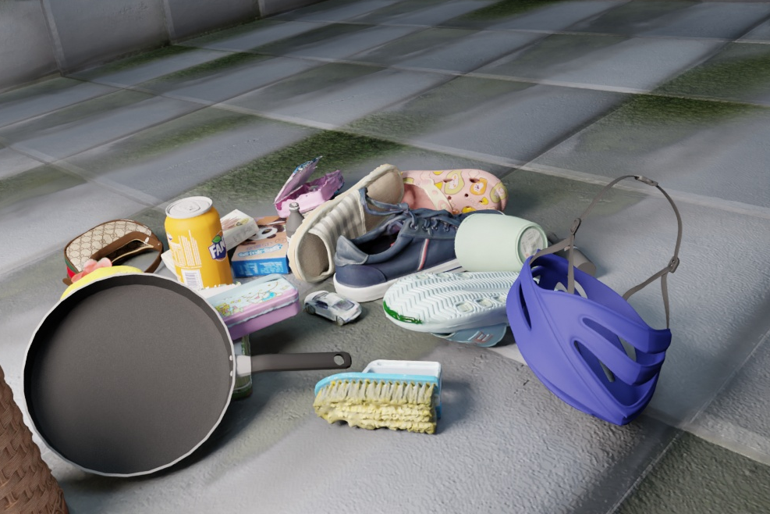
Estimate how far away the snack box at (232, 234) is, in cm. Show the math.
Edges: (168, 269), (252, 217)
Physical size across the line of sight ≈ 15.9 cm
Size in the image = √((252 - 168)² + (269 - 217)²) = 99 px
Focal length ≈ 720 px
Depth = focal length · physical size / size in the image = 720 · 15.9 / 99 = 115.6 cm
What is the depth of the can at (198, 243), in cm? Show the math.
Edges: (186, 197), (206, 287)
Physical size across the line of sight ≈ 13.4 cm
Size in the image = √((206 - 186)² + (287 - 197)²) = 92 px
Depth = focal length · physical size / size in the image = 720 · 13.4 / 92 = 104.9 cm
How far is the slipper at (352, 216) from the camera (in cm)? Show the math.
Edges: (395, 166), (293, 273)
Physical size across the line of sight ≈ 22.5 cm
Size in the image = √((395 - 293)² + (273 - 166)²) = 148 px
Depth = focal length · physical size / size in the image = 720 · 22.5 / 148 = 109.5 cm
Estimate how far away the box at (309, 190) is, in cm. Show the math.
Edges: (275, 207), (339, 170)
Physical size across the line of sight ≈ 12.9 cm
Size in the image = √((339 - 275)² + (207 - 170)²) = 74 px
Depth = focal length · physical size / size in the image = 720 · 12.9 / 74 = 125.5 cm
